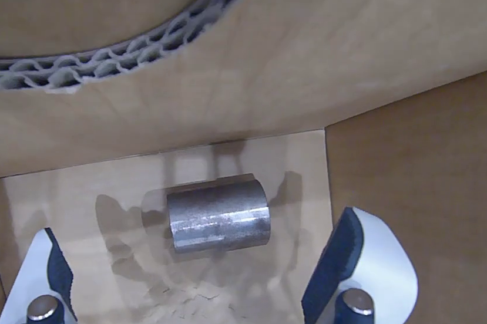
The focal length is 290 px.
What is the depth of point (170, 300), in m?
0.186
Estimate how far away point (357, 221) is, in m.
0.091
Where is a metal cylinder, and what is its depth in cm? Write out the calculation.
Position in the image: (221, 213)
Opposite edges: (170, 223), (268, 207)
Apparent span = √((268 − 170)² + (223 − 207)²) = 99 px
Real span ≈ 5.1 cm
Depth = focal length × real span ÷ apparent span = 290 × 5.1 ÷ 99 = 14.9 cm
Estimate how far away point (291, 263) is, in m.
0.188
